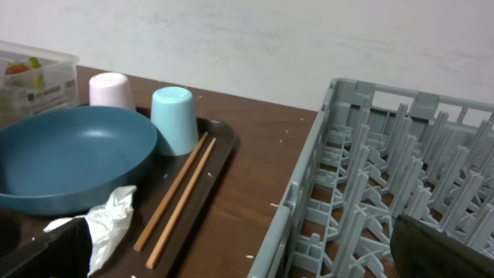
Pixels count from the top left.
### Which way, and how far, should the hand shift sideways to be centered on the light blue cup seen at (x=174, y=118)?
Roughly 3.8 in to the left.

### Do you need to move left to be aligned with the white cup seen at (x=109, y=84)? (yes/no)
yes

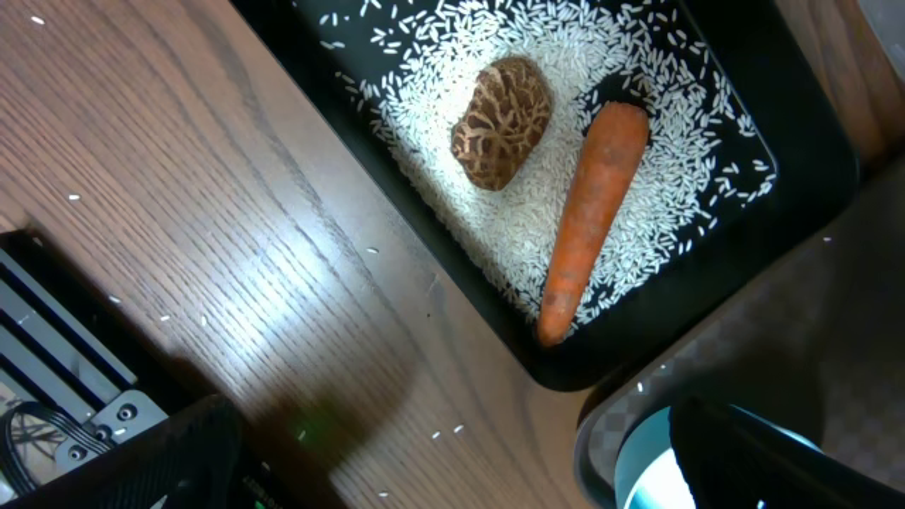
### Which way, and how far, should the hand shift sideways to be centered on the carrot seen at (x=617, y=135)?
Roughly 3.1 in to the right.

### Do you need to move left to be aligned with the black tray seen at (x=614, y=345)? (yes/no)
no

